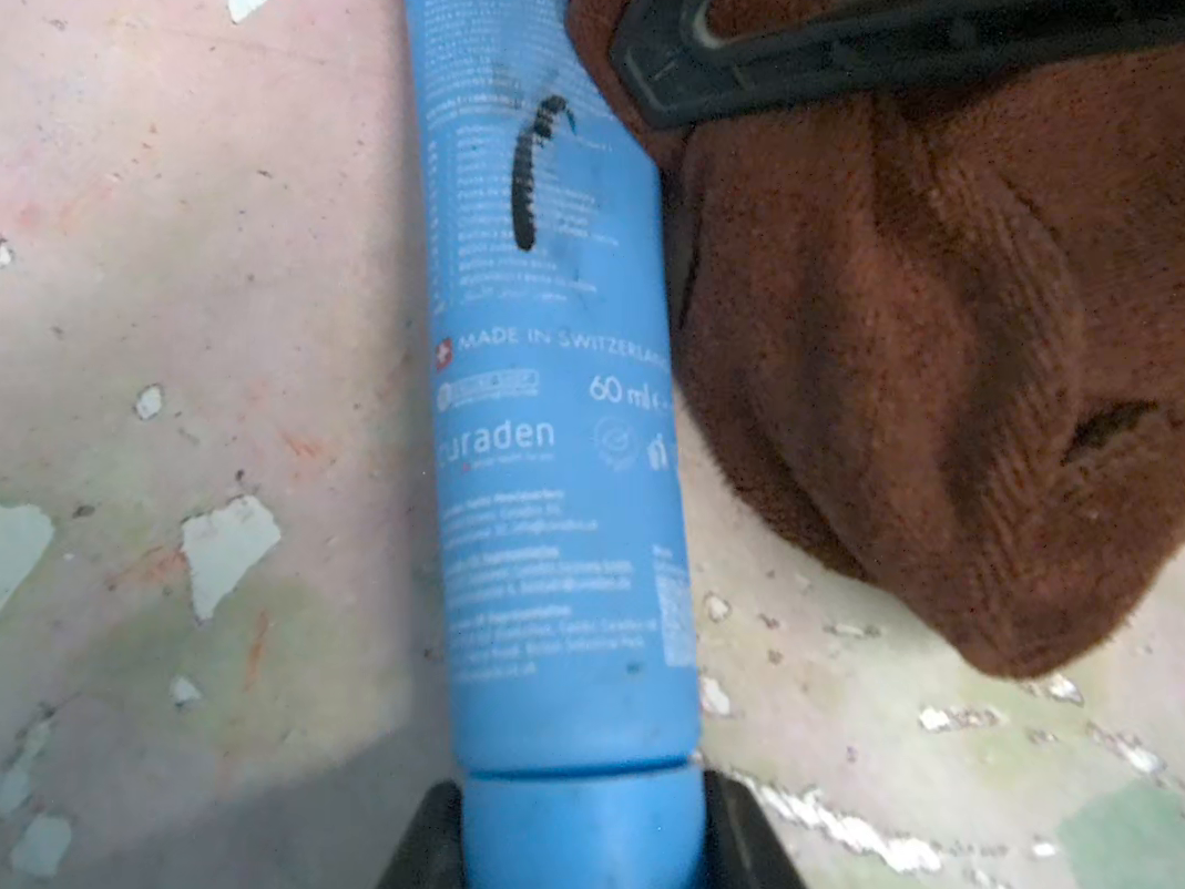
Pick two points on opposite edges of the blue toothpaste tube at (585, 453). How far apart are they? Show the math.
True span: about 3.1 cm
Endpoints: (435, 463), (674, 448)
Span in pixels = sqrt((674 - 435)^2 + (463 - 448)^2) = 239 px
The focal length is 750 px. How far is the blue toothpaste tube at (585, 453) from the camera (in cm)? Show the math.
Distance from the camera = focal length * true span / span in pixels = 750 * 3.1 / 239 = 9.7 cm
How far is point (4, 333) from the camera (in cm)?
11.5
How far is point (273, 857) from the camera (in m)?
0.10
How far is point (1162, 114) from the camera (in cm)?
8.3
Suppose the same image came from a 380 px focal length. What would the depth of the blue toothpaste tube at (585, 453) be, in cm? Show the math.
Distance from the camera = focal length * true span / span in pixels = 380 * 3.1 / 239 = 4.9 cm
